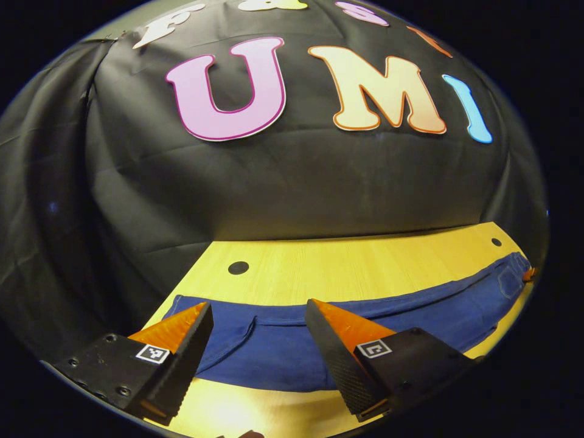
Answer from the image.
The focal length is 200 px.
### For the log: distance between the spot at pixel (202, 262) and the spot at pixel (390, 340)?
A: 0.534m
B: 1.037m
A

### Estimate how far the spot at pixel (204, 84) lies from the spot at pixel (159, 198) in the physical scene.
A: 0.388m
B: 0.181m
A

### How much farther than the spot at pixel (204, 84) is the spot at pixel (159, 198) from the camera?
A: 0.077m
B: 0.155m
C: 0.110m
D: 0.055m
B

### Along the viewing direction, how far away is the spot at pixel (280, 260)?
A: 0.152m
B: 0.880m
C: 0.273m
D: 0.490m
D

